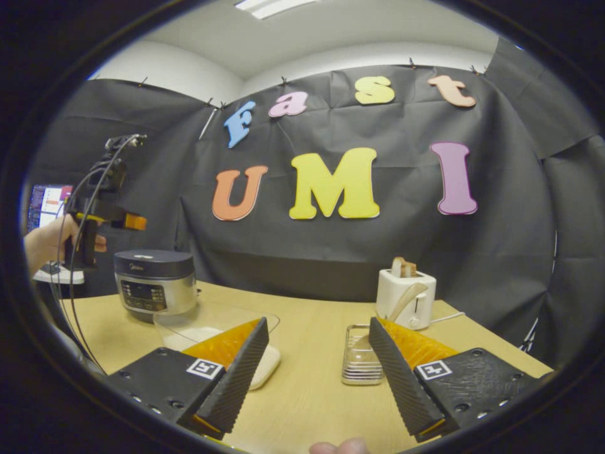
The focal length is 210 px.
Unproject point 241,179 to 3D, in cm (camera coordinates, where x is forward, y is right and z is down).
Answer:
(100.2, -31.0, -27.9)

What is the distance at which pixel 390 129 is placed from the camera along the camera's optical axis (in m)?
0.731

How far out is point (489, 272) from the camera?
19.88 inches

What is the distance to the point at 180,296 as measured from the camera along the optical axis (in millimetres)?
429

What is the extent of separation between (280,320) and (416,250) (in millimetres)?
528

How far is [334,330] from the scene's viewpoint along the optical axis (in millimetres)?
482

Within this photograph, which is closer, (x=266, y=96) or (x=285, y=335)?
(x=285, y=335)

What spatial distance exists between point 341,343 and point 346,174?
0.661m

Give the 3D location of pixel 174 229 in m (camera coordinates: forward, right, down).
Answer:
(1.132, -0.815, -0.001)

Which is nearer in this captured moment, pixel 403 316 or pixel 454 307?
pixel 403 316

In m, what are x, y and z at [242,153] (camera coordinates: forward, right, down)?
(1.045, -0.329, -0.462)

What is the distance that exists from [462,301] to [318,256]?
23.82 inches

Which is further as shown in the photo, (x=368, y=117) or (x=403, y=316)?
(x=368, y=117)

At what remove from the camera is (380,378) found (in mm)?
231

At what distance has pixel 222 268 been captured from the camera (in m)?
0.963

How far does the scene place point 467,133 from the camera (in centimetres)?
56.1

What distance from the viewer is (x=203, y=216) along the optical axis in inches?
41.56

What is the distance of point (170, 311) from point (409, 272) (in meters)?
0.656

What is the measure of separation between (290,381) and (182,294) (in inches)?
13.91

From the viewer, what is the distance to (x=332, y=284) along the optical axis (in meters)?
0.751

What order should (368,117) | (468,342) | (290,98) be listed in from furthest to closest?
(290,98) → (368,117) → (468,342)

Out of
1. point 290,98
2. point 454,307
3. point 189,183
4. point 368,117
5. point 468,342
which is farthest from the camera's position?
point 189,183

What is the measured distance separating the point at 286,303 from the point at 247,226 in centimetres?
43.1
